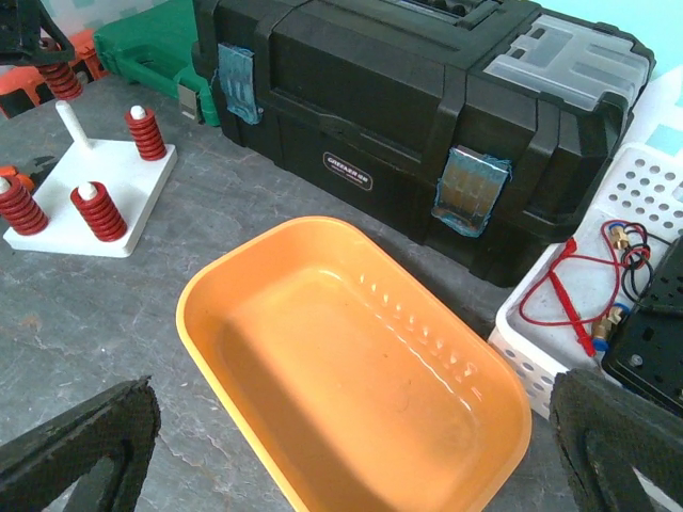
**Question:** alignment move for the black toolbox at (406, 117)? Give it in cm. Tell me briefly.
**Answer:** The offset is 4.7 cm right and 2.2 cm up.

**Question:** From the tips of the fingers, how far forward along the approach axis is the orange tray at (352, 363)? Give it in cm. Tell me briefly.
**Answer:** 19.5 cm forward.

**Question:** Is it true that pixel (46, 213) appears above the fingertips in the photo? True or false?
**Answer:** True.

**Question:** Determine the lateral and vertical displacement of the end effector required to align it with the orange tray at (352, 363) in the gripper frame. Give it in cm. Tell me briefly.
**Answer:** Shift 0.7 cm right and 16.2 cm down.

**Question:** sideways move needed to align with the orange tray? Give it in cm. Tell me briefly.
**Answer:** Close to 0.7 cm right.

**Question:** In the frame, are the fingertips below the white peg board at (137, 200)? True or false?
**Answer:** True.

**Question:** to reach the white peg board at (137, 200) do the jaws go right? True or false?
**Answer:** false

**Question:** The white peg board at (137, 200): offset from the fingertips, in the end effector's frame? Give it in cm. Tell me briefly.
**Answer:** Move 21.7 cm left, 7.0 cm down and 33.4 cm forward.

